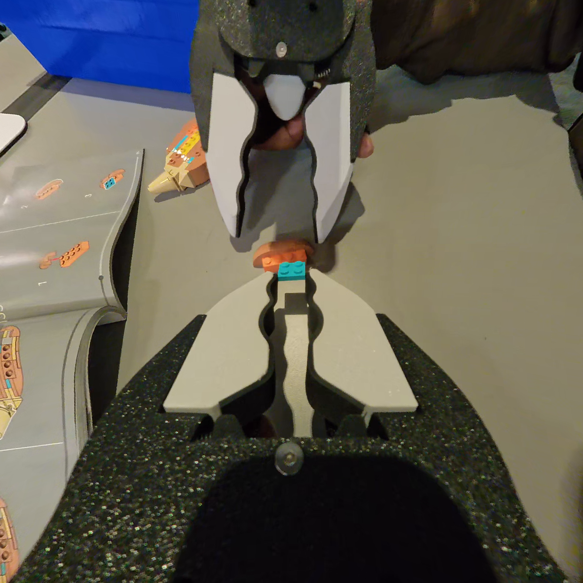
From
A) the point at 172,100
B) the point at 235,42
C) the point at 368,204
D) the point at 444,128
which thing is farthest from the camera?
the point at 172,100

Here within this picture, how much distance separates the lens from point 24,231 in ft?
0.652

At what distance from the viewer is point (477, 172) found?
0.701 feet

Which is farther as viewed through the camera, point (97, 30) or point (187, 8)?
point (97, 30)

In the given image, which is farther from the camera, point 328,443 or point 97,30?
point 97,30

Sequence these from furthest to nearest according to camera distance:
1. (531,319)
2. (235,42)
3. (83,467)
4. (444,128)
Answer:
(444,128)
(531,319)
(235,42)
(83,467)

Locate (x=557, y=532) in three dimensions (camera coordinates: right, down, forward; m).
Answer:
(0.126, 0.114, 0.116)

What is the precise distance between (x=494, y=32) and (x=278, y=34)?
240 mm

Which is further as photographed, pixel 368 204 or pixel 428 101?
pixel 428 101

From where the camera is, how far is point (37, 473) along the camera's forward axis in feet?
0.410

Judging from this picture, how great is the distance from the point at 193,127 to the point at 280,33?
14.2 centimetres

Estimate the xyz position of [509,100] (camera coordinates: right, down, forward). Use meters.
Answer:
(0.224, -0.196, 0.251)

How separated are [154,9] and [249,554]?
0.364 m

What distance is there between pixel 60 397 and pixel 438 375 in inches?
6.92

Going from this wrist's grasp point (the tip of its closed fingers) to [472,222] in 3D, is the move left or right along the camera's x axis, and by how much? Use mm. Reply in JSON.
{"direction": "right", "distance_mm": 143}

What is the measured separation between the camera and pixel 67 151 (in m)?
0.259

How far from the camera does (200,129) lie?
5.87 inches

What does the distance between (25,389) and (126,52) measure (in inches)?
13.49

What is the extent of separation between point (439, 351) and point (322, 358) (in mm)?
115

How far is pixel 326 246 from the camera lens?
0.628ft

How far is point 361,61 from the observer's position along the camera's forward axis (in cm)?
13.3

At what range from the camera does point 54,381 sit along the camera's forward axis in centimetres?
12.9

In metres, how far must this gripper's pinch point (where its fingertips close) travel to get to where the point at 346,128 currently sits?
0.093

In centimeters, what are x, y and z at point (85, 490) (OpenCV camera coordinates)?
(-4.1, 4.0, 4.9)

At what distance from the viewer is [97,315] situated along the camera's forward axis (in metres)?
0.149

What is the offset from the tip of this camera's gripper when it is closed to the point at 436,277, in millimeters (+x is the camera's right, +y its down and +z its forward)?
(104, -1, 31)

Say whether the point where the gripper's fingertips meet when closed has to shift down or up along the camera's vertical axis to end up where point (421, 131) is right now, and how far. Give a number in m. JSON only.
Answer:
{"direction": "up", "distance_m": 0.148}
